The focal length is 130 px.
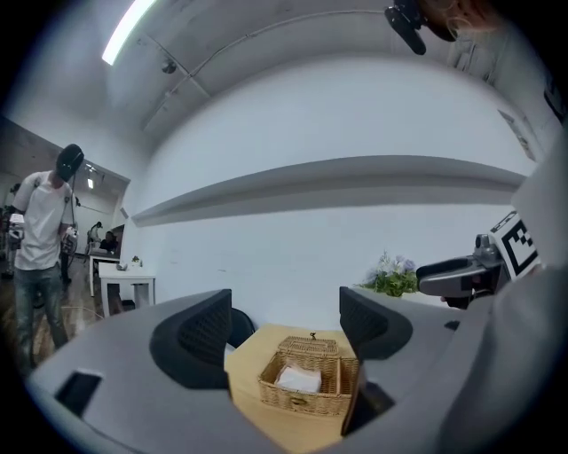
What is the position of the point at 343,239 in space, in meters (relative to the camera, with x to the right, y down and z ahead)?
(0.256, 0.063, 0.568)

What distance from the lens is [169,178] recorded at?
99.4 centimetres

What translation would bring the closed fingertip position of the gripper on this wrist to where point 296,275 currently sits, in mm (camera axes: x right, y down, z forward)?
(41, 179, 493)

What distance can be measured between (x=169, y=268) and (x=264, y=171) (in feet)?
3.980

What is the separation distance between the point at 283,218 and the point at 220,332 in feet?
2.063

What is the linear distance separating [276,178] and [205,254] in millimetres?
683

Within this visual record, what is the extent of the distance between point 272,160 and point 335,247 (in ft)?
1.611

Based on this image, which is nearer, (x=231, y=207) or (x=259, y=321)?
(x=259, y=321)

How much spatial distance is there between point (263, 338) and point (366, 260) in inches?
21.57

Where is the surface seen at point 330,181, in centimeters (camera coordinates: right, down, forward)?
(22.3, -22.5, 64.1)

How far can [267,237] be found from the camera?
2.277 ft

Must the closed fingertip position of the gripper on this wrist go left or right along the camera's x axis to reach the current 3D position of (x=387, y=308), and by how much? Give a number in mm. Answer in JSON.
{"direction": "right", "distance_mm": 41}

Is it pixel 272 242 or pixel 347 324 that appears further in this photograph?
pixel 272 242

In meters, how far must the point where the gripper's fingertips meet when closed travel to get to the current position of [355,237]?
0.533

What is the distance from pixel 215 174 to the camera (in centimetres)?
72.3

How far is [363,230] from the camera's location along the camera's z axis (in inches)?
21.52

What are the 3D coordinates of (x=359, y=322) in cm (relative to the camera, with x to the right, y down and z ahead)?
(4.1, 5.5, 6.0)

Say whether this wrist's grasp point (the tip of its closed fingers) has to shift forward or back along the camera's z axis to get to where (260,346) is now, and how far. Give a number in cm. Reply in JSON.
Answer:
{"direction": "forward", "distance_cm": 29.1}

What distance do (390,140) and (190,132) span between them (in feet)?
5.889

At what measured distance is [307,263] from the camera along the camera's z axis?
0.599 m

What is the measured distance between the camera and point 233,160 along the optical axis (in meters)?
0.690

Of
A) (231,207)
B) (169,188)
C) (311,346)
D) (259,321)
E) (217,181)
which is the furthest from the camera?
(169,188)

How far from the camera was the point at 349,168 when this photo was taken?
0.541m

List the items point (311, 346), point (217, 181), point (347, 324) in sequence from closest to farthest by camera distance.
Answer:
1. point (347, 324)
2. point (311, 346)
3. point (217, 181)

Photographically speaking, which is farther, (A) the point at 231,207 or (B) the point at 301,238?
(A) the point at 231,207

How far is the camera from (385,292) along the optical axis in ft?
1.148

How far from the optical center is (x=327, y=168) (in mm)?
552
